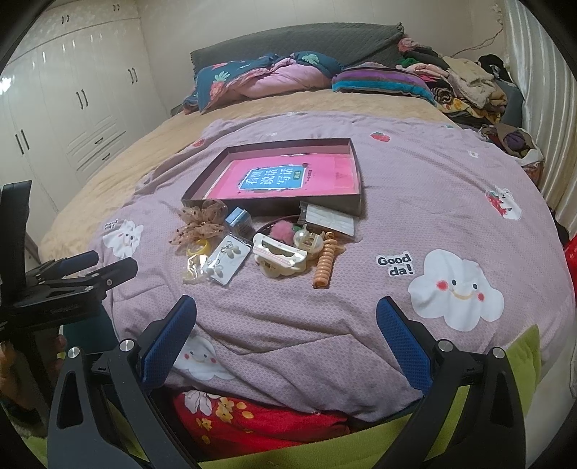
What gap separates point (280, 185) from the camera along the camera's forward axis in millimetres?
406

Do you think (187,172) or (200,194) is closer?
(200,194)

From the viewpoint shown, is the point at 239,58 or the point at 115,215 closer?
the point at 115,215

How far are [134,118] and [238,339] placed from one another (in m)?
2.854

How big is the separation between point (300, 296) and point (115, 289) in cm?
32.4

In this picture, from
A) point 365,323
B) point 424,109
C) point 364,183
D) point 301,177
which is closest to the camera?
point 365,323

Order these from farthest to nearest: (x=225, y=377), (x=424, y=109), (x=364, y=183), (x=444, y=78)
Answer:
(x=444, y=78) → (x=424, y=109) → (x=364, y=183) → (x=225, y=377)

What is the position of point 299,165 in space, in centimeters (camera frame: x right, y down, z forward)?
(2.8, -15.1, 45.2)

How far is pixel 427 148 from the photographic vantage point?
44.2cm

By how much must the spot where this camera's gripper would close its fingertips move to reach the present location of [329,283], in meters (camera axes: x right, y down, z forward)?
(0.049, 0.017, 0.122)

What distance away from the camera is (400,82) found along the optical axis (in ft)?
3.013

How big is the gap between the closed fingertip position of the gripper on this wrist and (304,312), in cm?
11.4

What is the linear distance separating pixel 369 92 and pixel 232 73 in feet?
2.843

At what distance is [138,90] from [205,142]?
2.442 meters

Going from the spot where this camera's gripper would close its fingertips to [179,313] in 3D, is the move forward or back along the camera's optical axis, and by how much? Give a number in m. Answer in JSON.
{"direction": "back", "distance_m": 0.035}

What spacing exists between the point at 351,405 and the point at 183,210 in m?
0.395

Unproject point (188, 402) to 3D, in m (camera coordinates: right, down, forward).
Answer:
(-0.158, 0.266, 0.254)

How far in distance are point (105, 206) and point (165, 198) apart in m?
0.328

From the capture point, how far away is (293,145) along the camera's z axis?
1.591 ft

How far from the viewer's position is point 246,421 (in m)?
0.223

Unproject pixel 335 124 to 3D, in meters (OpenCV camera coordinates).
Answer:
(0.153, -0.354, 0.621)

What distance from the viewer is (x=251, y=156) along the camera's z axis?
0.517 meters

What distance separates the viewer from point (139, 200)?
1.605 ft

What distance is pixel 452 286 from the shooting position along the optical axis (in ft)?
0.690

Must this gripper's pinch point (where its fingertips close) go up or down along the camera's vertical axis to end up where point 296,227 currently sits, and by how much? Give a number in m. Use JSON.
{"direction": "up", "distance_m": 0.050}

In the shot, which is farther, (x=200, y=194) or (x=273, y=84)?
(x=273, y=84)

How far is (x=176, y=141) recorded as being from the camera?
2.841 feet
